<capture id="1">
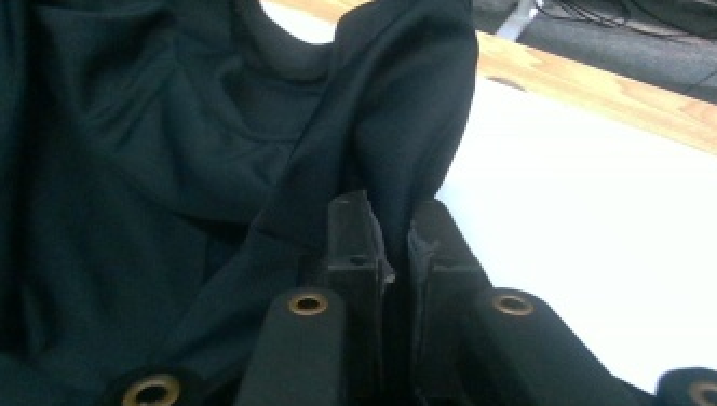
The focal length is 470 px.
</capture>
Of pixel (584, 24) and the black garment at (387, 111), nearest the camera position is the black garment at (387, 111).
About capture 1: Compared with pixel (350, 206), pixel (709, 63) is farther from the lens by 139 centimeters.
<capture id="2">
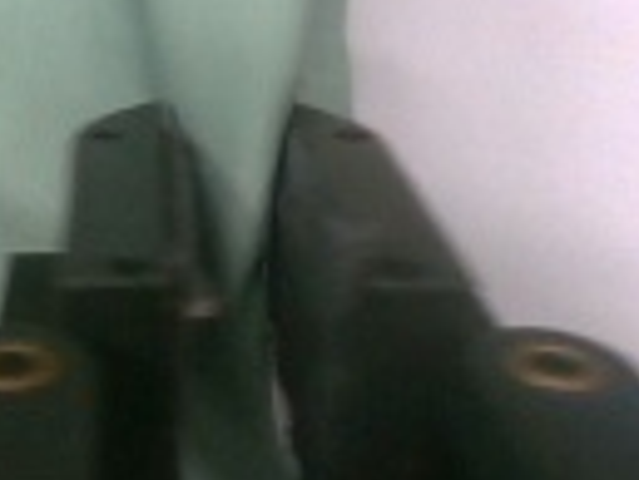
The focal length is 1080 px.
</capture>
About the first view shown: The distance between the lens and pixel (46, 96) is 16 centimeters.
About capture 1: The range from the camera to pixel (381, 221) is 11 centimeters.
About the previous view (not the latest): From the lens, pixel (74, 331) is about 17 centimeters away.
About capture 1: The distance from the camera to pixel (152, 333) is 17 centimeters.
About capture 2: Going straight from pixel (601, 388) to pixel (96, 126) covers 5 centimeters.
